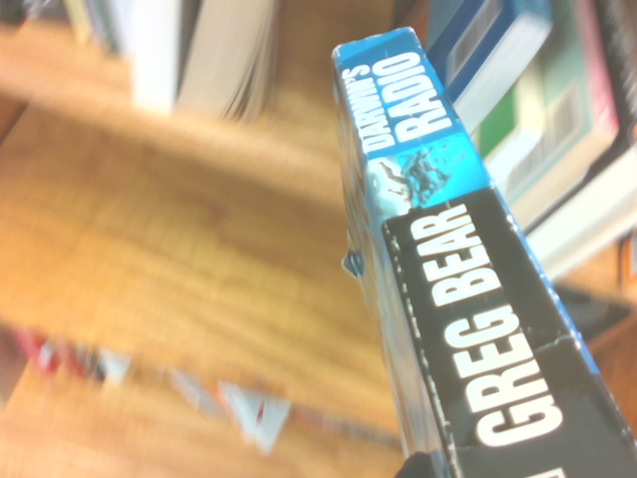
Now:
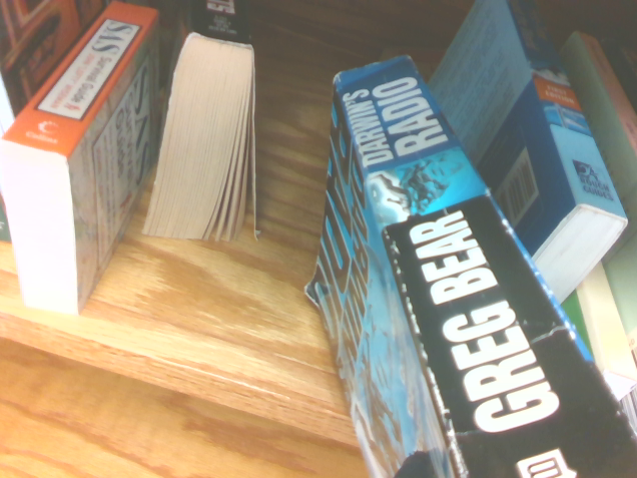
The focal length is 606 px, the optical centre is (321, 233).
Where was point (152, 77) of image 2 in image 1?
out of view
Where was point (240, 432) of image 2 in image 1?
[262, 246]
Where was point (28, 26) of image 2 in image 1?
out of view
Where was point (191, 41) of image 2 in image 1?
out of view
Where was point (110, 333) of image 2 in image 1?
[193, 132]
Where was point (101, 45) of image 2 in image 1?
out of view
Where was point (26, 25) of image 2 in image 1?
out of view
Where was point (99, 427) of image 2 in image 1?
[150, 238]
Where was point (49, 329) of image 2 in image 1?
[153, 127]
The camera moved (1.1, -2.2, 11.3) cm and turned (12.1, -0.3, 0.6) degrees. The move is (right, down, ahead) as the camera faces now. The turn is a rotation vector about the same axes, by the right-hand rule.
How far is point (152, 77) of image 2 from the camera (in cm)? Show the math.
In image 1: out of view, so can't triangulate
Depth: about 27.9 cm
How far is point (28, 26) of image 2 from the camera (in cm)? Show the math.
In image 1: out of view, so can't triangulate
Depth: about 22.7 cm
